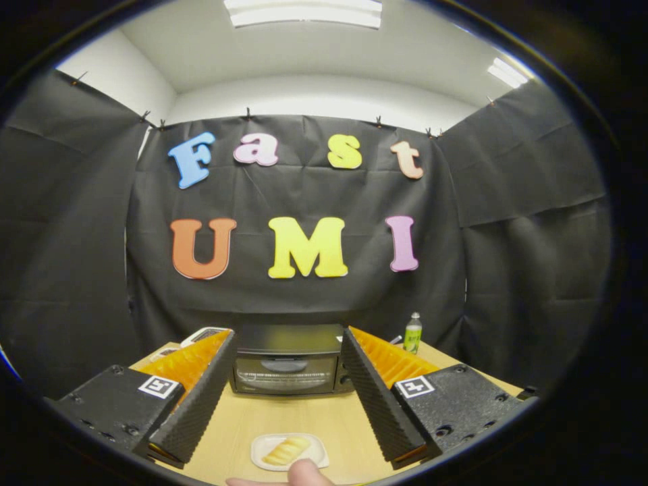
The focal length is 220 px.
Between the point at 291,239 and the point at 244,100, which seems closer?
the point at 291,239

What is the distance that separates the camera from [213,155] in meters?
0.933

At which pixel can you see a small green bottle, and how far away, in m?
[412, 332], 0.661 m

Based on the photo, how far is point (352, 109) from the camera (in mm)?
1328

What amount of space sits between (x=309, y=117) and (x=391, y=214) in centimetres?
81.7

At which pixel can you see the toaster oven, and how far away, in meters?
[289, 359], 0.428 meters

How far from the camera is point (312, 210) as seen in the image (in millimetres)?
1008

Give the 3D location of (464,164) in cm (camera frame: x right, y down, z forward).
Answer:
(92.4, -56.7, 107.9)

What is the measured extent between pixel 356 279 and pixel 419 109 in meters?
1.855

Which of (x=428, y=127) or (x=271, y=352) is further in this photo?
(x=428, y=127)

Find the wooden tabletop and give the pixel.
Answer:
[286,415]

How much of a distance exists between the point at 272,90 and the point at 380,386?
2.037 meters

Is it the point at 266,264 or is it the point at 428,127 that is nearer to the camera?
the point at 266,264

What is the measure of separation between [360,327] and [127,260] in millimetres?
1151

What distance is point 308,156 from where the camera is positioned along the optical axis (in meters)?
1.052

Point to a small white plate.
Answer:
(262, 445)

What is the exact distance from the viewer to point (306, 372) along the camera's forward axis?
43.3 cm

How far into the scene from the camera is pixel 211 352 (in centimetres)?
9.9

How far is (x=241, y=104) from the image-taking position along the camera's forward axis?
1.266m

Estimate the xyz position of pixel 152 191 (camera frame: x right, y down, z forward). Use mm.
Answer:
(-816, -299, 782)

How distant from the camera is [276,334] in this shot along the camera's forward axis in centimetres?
57.8
